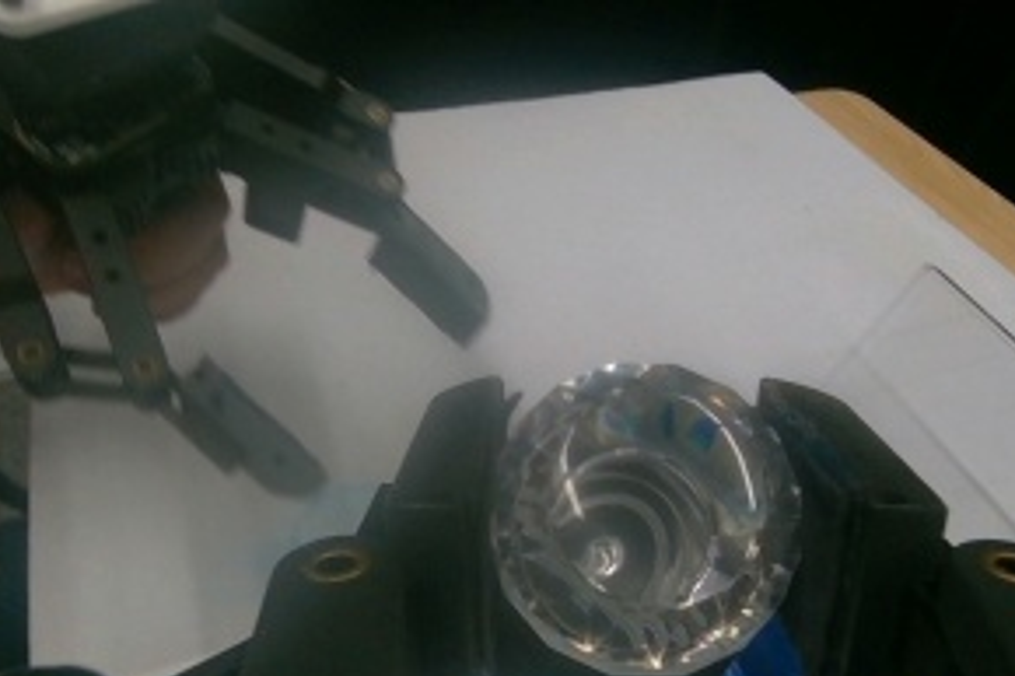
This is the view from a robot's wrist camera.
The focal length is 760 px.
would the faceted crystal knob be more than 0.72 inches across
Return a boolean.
True
